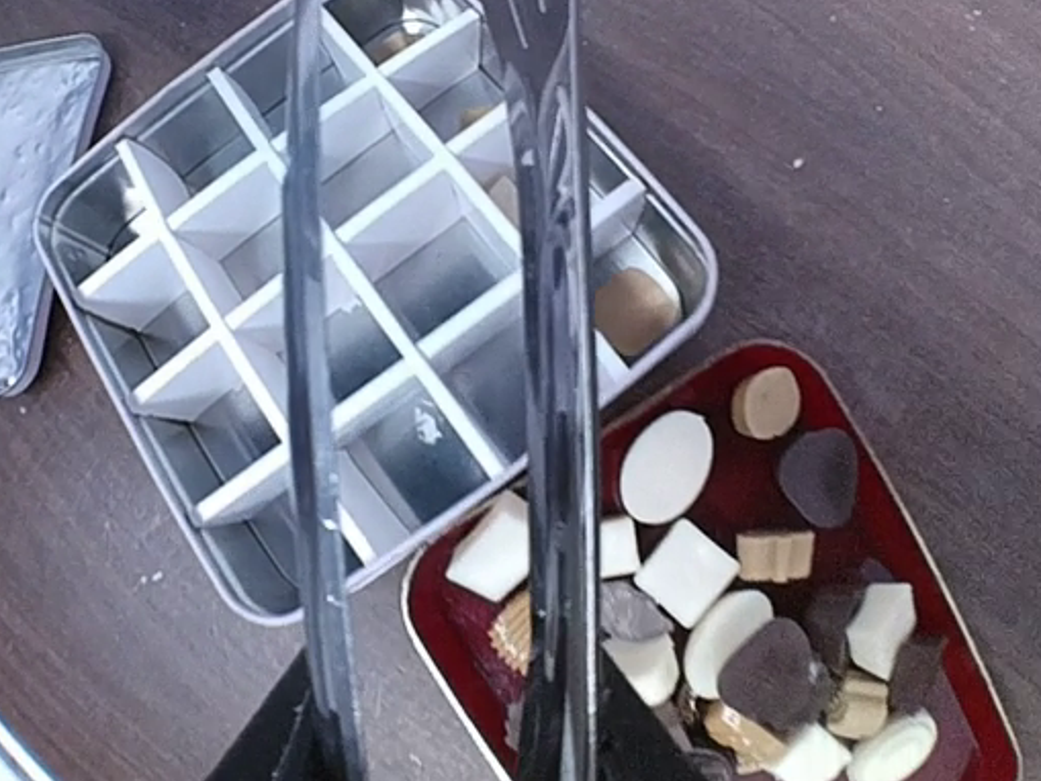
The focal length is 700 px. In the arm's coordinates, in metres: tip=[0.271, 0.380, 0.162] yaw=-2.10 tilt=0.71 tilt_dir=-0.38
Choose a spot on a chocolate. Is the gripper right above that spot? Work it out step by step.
Chocolate: at (680, 465)
Going straight down, the gripper lands at: (505, 578)
Error right in the image ≈ 0.059 m
Error up in the image ≈ 0.034 m
Image right, in the arm's axes = (cos(yaw), sin(yaw)) = (cos(-2.10), sin(-2.10)) = (-0.505, -0.863)
Image up, in the arm's axes = (-sin(yaw), cos(yaw)) = (0.863, -0.505)
Move = error right · image right + error up · image up = 0.059 · (-0.505, -0.863) + 0.034 · (0.863, -0.505) = (0.000, -0.068) m
New position = tip + move = (0.271, 0.380) + (0.000, -0.068) = (0.271, 0.312) m
Length of the move = √(0.000² + (-0.068)²) = 0.068 m
Lined up (within 0.02 m)? 0.068 ≥ 0.02, so no
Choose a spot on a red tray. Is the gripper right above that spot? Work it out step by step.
Red tray: at (902, 524)
Going straight down, the gripper lands at: (505, 578)
Error right in the image ≈ 0.142 m
Error up in the image ≈ 0.004 m
Image right, in the arm's axes = (cos(yaw), sin(yaw)) = (cos(-2.10), sin(-2.10)) = (-0.505, -0.863)
Image up, in the arm's axes = (-sin(yaw), cos(yaw)) = (0.863, -0.505)
Move = error right · image right + error up · image up = 0.142 · (-0.505, -0.863) + 0.004 · (0.863, -0.505) = (-0.068, -0.125) m
New position = tip + move = (0.271, 0.380) + (-0.068, -0.125) = (0.203, 0.255) m
Length of the move = √((-0.068)² + (-0.125)²) = 0.142 m
Lined up (within 0.02 m)? 0.142 ≥ 0.02, so no
